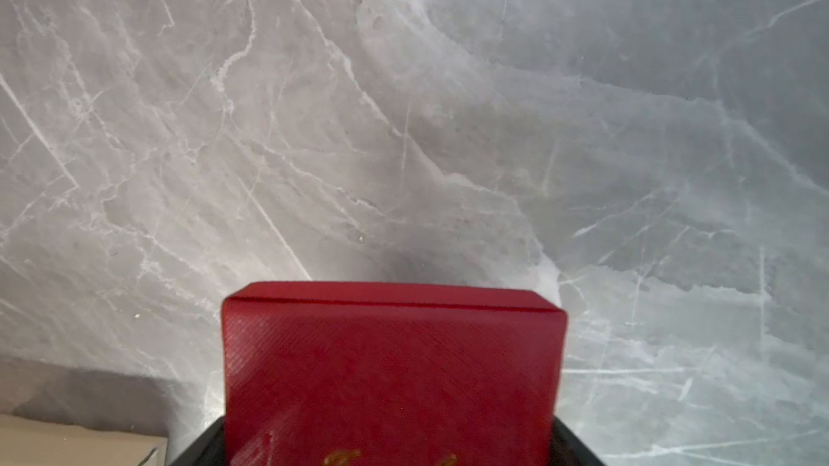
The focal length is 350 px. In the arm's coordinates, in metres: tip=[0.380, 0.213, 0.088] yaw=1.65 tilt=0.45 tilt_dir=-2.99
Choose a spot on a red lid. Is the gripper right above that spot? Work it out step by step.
Red lid: at (392, 363)
Going straight down, the gripper lands at: (388, 434)
Offset right in the picture ≈ 0.001 m
Offset up in the picture ≈ 0.022 m
Picture right, in the arm's axes = (cos(yaw), sin(yaw)) = (cos(1.65), sin(1.65)) = (-0.079, 0.997)
Picture up, in the arm's axes = (-sin(yaw), cos(yaw)) = (-0.997, -0.079)
Move = offset right · picture right + offset up · picture up = 0.001 · (-0.079, 0.997) + 0.022 · (-0.997, -0.079) = (-0.022, -0.001) m
Goal = tip + move = (0.380, 0.213) + (-0.022, -0.001) = (0.358, 0.212) m
Length of the move = √((-0.022)² + (-0.001)²) = 0.022 m
Lined up (within 0.02 m)? 0.022 ≥ 0.02, so no
